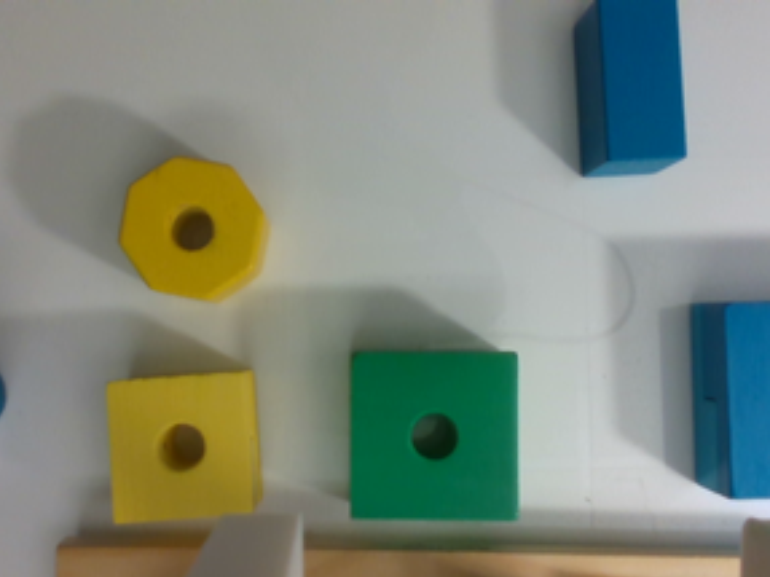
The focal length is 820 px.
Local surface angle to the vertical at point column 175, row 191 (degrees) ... 89
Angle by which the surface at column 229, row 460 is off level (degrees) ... 4
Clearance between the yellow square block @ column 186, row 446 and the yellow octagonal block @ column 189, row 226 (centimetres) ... 2.7
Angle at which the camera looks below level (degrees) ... 85
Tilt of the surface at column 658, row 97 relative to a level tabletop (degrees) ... 1
